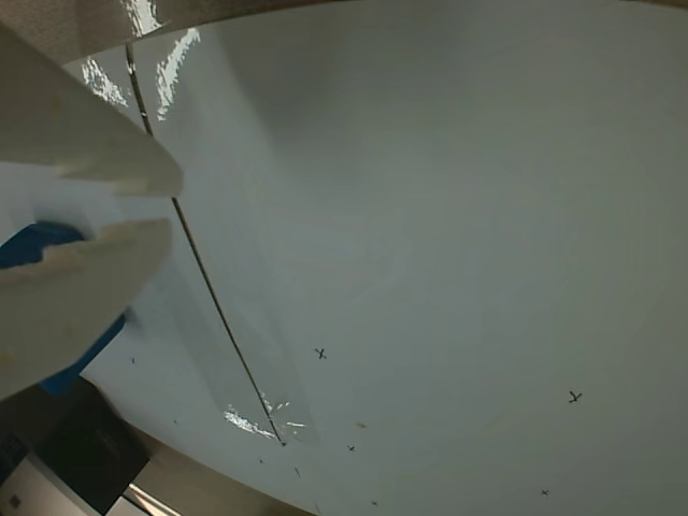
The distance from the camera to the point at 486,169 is 0.088 metres.
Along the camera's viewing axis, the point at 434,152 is 0.092 metres out.
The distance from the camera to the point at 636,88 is 0.066 metres.
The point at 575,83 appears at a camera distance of 0.070 metres.
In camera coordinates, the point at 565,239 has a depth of 0.087 metres.
